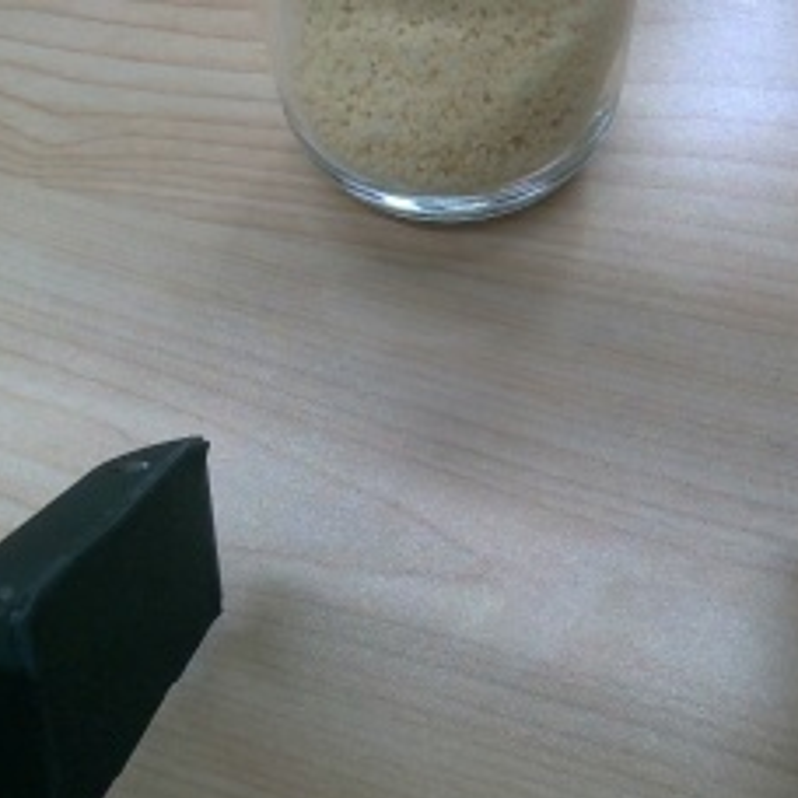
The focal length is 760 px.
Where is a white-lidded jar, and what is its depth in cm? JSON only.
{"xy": [446, 96], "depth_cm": 11.1}
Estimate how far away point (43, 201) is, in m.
0.141
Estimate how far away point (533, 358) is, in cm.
12.3
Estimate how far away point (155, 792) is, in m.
0.093
